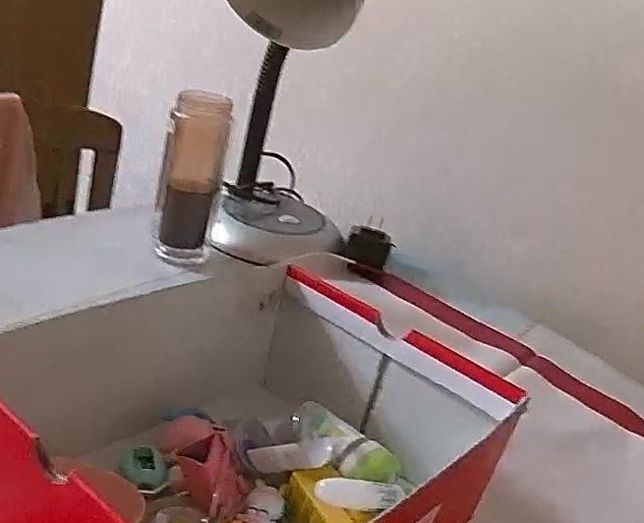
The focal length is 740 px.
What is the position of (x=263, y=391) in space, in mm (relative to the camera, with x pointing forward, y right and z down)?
(568, -46, 101)

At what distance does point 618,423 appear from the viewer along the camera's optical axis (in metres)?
0.682

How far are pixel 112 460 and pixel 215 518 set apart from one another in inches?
3.61

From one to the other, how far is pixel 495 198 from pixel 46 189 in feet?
2.467

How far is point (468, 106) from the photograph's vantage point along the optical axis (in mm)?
913

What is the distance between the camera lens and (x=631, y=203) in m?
0.811

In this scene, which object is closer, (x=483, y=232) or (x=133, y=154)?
(x=483, y=232)

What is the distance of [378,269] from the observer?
2.806 feet

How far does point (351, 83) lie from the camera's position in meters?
1.004

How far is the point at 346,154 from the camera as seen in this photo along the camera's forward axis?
1.029 m

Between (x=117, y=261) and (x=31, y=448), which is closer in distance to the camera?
(x=31, y=448)

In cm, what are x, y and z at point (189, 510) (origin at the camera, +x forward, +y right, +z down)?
(40.4, -7.6, 14.4)

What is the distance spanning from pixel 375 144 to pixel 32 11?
1708 millimetres

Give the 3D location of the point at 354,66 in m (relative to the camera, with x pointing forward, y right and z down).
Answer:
(0.995, 0.048, -0.271)

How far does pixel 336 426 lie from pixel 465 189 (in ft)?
1.759

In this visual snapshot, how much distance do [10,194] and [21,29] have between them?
4.465ft

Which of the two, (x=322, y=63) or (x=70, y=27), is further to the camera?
(x=70, y=27)

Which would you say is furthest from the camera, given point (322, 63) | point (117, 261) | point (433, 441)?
point (322, 63)

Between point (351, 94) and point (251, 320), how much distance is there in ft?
1.809

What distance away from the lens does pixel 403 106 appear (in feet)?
3.166

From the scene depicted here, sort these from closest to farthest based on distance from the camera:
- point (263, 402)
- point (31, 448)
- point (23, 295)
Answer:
point (31, 448)
point (263, 402)
point (23, 295)

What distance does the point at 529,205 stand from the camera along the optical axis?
2.912ft

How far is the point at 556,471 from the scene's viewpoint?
0.580 metres
